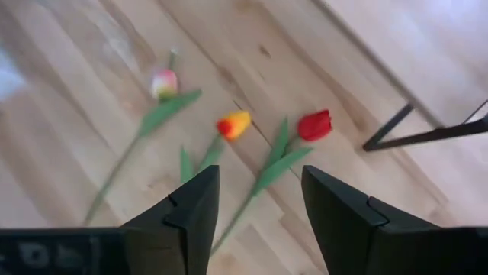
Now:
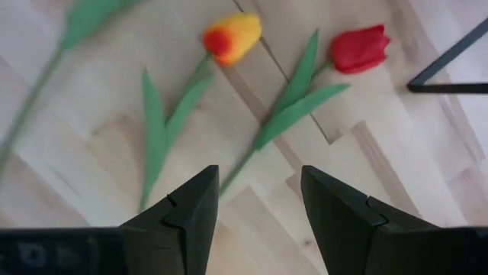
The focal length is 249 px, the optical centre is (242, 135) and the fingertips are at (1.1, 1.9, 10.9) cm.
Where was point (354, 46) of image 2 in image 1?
[310, 123]
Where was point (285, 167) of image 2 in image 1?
[277, 210]
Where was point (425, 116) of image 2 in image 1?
[383, 168]
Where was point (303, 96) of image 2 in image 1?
[282, 156]
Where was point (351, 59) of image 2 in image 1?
[309, 131]
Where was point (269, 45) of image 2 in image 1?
[259, 127]
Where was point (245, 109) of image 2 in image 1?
[244, 168]
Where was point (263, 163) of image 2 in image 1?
[260, 206]
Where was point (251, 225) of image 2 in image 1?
[253, 257]
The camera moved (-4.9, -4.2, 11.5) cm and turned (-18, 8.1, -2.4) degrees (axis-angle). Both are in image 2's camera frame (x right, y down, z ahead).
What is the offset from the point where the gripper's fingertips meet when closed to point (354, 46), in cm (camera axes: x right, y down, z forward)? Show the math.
Match in image 1: (310, 123)
Lens distortion: small
With the camera's turn undone = (310, 123) rotated by (18, -8.1, 2.4) degrees = (278, 44)
Shift in x = 278 − 354 = -76 px
Pixels from centre = 278 − 242 = 36 px
Depth = (focal length × move right − pixels from centre × move ahead) ÷ shift = (249 × (-4.9) − 36 × 11.5) ÷ (-76) = (-1220.1 − 414) ÷ (-76) = -1634.1 ÷ (-76) = 21.5 cm
Right of the camera ≈ 9.8 cm
Down from the camera ≈ -7.7 cm
From the fingertips = (right, down, depth) − fingertips = (9.8, -7.7, 21.5) − (1.1, 1.9, 10.9) = (8.7, -9.6, 10.6) cm
Between the fingers? no
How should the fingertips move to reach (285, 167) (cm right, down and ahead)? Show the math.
Match in image 1: (277, 210)
Lens distortion: small
With the camera's turn undone = (277, 210) rotated by (18, -8.1, 2.4) degrees = (239, 130)
Shift in x = 239 − 285 = -46 px
Pixels from centre = 239 − 242 = -3 px
Depth = (focal length × move right − pixels from centre × move ahead) ÷ shift = (249 × (-4.9) − (-3) × 11.5) ÷ (-46) = (-1220.1 − (-34.5)) ÷ (-46) = -1185.6 ÷ (-46) = 25.8 cm
Right of the camera = (x − centre x) × depth ÷ focal length = (285 − 242) × 25.8 ÷ 249 = 4.5 cm
Down from the camera = (y − centre y) × depth ÷ focal length = (167 − 135) × 25.8 ÷ 249 = 3.3 cm
From the fingertips = (right, down, depth) − fingertips = (4.5, 3.3, 25.8) − (1.1, 1.9, 10.9) = (3.4, 1.4, 14.9) cm
Between the fingers? no
